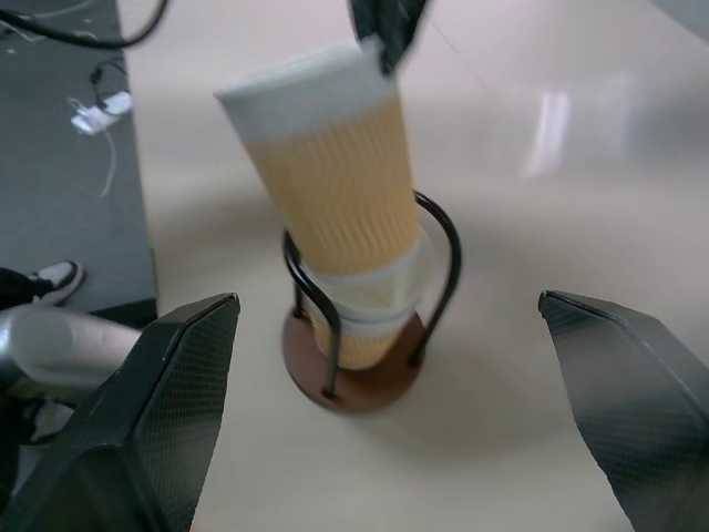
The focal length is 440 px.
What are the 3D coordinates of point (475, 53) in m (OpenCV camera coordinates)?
(0.163, -0.277, 0.563)

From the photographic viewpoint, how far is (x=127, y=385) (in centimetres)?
6.3

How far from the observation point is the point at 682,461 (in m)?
0.06

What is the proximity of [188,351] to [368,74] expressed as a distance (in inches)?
4.27

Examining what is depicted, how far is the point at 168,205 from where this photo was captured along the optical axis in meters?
0.38

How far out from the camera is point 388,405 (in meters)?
0.30

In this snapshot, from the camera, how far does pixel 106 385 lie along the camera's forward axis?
6.3 centimetres

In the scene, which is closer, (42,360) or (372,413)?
(372,413)

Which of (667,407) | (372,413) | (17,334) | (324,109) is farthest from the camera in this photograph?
(17,334)

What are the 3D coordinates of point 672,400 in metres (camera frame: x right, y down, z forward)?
(0.046, 0.019, 0.062)

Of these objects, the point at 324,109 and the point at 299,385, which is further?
the point at 299,385

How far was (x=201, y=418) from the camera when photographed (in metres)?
0.08

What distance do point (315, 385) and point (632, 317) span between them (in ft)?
0.81

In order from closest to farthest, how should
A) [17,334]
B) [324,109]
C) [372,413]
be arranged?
[324,109] → [372,413] → [17,334]

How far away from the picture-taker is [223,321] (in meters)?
0.09

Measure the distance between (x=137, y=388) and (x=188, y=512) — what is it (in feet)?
0.08

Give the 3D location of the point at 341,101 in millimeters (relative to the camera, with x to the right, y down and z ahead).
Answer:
(-3, -55, 144)

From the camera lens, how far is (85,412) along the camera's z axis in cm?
5.9

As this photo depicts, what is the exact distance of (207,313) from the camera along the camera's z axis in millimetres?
85

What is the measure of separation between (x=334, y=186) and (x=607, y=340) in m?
0.11

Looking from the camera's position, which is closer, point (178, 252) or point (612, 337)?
point (612, 337)

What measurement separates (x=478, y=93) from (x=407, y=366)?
362 mm
